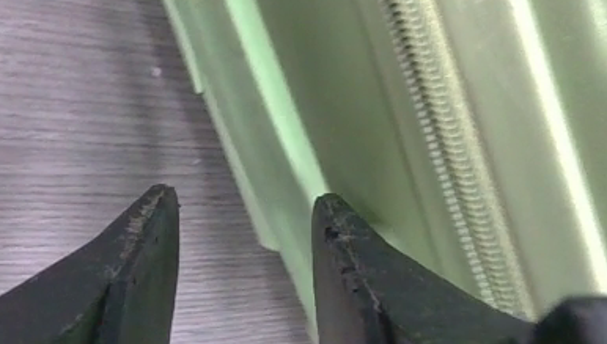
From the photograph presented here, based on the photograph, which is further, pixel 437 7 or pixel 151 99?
pixel 151 99

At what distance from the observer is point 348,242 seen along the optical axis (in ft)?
0.37

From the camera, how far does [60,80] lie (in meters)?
0.22

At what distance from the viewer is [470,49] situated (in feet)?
0.41

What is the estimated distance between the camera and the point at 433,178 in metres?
0.14

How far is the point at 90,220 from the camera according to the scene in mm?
224

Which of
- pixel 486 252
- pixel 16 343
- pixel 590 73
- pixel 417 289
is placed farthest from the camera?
pixel 486 252

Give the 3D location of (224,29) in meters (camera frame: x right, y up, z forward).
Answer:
(-0.018, 0.032, 0.152)

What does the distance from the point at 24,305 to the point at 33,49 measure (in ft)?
0.50

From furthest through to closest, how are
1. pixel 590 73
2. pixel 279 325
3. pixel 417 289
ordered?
pixel 279 325, pixel 590 73, pixel 417 289

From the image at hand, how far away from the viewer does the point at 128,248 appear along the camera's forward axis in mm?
106

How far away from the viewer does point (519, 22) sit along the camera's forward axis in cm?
11.8

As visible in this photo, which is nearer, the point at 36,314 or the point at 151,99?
the point at 36,314

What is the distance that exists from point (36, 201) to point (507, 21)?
15.8 cm

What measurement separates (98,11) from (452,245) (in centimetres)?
14.8

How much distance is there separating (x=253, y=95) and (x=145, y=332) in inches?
2.74

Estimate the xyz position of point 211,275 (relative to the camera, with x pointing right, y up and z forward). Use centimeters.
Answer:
(-3.4, -3.7, 24.8)

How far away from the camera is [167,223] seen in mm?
125

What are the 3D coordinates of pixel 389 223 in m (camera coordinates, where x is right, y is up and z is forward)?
(0.019, -0.011, 0.153)

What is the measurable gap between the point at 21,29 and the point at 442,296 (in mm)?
174

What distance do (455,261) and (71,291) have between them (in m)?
0.08

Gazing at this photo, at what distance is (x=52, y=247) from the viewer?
8.55 inches

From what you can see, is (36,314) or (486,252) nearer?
(36,314)
